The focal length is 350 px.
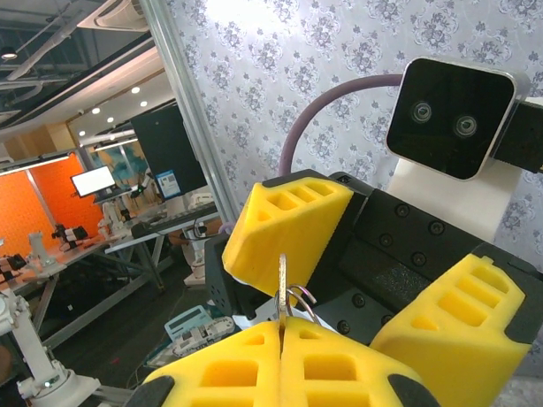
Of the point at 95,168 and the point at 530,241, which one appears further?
the point at 95,168

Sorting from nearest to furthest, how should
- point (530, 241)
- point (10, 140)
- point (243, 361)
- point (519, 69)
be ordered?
1. point (243, 361)
2. point (519, 69)
3. point (530, 241)
4. point (10, 140)

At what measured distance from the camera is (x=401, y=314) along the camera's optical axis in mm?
83

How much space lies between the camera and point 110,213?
3.261m

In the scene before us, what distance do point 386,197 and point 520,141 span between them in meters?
0.055

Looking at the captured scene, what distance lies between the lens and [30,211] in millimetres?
3304

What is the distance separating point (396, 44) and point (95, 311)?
3408mm

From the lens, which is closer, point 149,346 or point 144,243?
point 149,346

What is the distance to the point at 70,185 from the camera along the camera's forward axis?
3.564 metres

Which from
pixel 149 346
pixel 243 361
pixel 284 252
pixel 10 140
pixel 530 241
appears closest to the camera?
pixel 243 361

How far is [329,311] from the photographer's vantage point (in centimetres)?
16.7

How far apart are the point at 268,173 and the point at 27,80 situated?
500.5 centimetres

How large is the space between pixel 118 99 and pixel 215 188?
4.937 metres

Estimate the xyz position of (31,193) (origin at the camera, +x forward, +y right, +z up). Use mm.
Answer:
(3337, -2320, 98)

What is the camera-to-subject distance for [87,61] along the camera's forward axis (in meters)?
4.642

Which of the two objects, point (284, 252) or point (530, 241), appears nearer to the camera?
point (284, 252)

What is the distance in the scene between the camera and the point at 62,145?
5031mm

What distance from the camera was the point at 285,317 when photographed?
86 mm

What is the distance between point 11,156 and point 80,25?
214.3 centimetres

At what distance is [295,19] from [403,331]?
0.654 metres

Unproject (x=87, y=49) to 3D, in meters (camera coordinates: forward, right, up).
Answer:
(4.564, -2.424, 2.028)

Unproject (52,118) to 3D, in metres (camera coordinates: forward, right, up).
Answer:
(4.956, -3.138, 1.224)

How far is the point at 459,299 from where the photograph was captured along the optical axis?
0.092 meters
